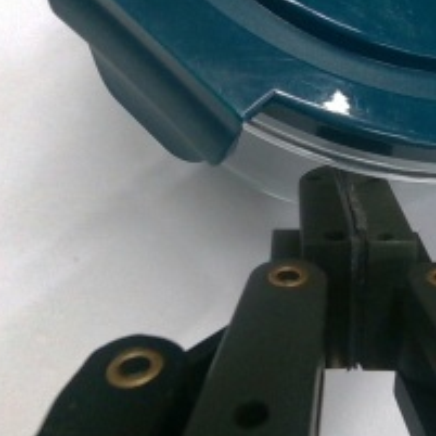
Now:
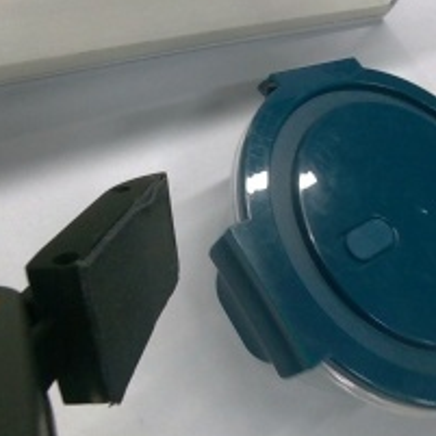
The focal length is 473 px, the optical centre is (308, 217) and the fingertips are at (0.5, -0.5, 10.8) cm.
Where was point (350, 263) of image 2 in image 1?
out of view
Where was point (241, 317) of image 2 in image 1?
[131, 92]
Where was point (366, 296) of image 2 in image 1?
[323, 2]
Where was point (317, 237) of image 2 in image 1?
out of view
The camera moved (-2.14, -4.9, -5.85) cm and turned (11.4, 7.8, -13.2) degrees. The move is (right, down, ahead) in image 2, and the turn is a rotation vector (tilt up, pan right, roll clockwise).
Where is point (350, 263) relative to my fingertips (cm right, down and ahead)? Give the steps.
Same point in image 1: out of view, so can't triangulate
Estimated depth ≈ 15.9 cm
Right of the camera = (x − centre x) × depth / focal length = (350 − 308) × 15.9 / 473 = 1.4 cm
Down from the camera = (y − centre y) × depth / focal length = (263 − 217) × 15.9 / 473 = 1.5 cm
Offset = (right, down, depth) − fingertips = (1.4, 1.5, 15.9) − (0.5, -0.5, 10.8) = (0.9, 2.0, 5.1) cm
Would closing now pinch that exact spot? no
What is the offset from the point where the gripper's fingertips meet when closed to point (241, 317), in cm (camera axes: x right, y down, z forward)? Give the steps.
Same point in image 1: (131, 92)
Lens distortion: small
Corrected for the turn = (131, 92) rotated by (-11.4, -7.8, 13.2) degrees = (87, 139)
Shift in y = 139 − 317 = -178 px
Pixels from centre = 139 − 217 = -78 px
Depth = (focal length × move down − pixels from centre × move ahead) / shift = (473 × (-4.9) − (-78) × (-5.85)) / (-178) = (-2317.7 − 456.3) / (-178) = -2774 / (-178) = 15.6 cm
Right of the camera = (x − centre x) × depth / focal length = (241 − 308) × 15.6 / 473 = -2.2 cm
Down from the camera = (y − centre y) × depth / focal length = (317 − 217) × 15.6 / 473 = 3.3 cm
Offset = (right, down, depth) − fingertips = (-2.2, 3.3, 15.6) − (0.5, -0.5, 10.8) = (-2.7, 3.8, 4.8) cm
Would closing now pinch that exact spot? no
